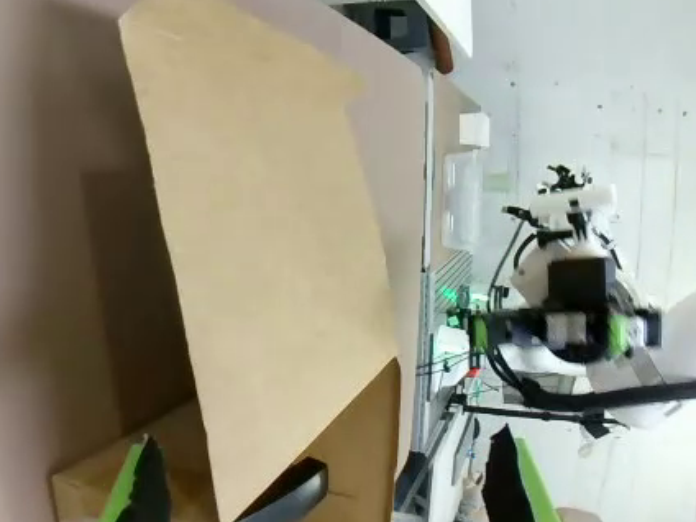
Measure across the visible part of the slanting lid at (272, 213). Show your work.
Real span ≈ 19.4 cm
Endpoints: (230, 6), (317, 434)
Span in the image = sqrt((317 - 230)^2 + (434 - 6)^2) = 437 px
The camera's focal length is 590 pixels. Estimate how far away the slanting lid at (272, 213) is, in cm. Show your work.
Distance = focal length * real span / span in the image = 590 * 19.4 / 437 = 26.2 cm
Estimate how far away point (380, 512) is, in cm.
42.5
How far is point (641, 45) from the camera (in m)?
2.54
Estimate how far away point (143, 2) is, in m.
0.18
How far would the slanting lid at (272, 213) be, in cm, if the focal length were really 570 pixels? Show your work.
Distance = focal length * real span / span in the image = 570 * 19.4 / 437 = 25.3 cm
